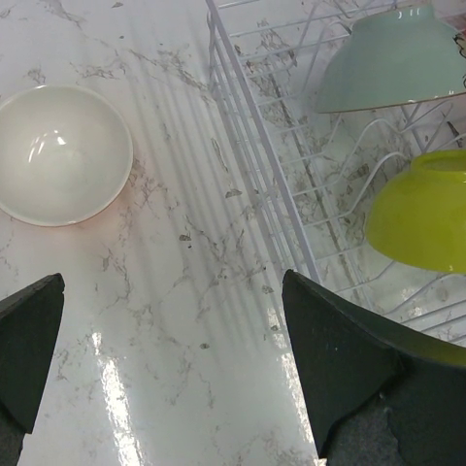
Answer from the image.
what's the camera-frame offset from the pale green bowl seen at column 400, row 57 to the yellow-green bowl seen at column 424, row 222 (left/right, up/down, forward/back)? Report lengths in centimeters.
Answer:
1.3 cm to the right, 11.4 cm down, 0.5 cm back
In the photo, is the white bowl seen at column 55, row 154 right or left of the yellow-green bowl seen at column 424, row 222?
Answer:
left
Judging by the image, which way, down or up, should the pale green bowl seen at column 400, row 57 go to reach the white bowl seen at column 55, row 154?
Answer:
down
